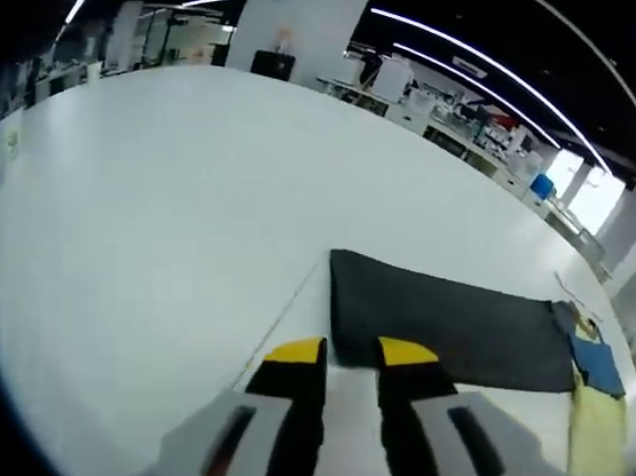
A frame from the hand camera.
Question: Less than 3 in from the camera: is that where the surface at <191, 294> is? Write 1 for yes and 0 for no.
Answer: 0

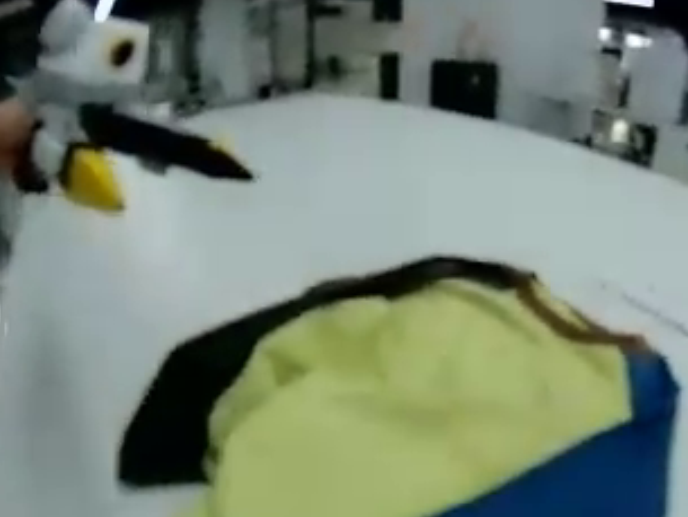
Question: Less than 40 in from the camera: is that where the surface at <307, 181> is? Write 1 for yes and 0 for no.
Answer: 1

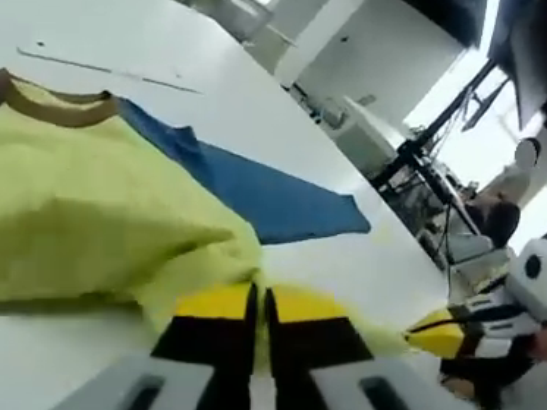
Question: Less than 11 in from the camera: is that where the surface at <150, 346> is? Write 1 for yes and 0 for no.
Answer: 1

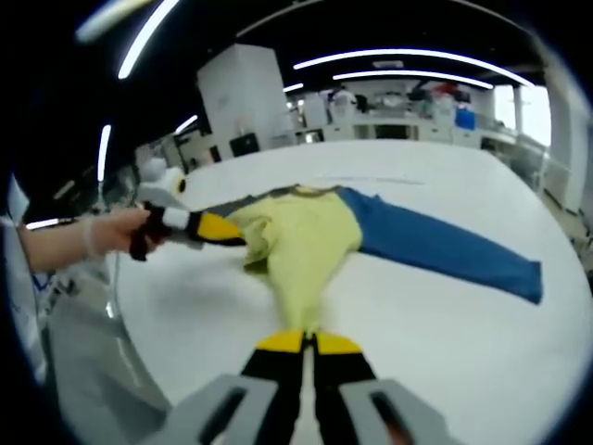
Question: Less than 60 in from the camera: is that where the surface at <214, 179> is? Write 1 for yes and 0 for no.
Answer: 1

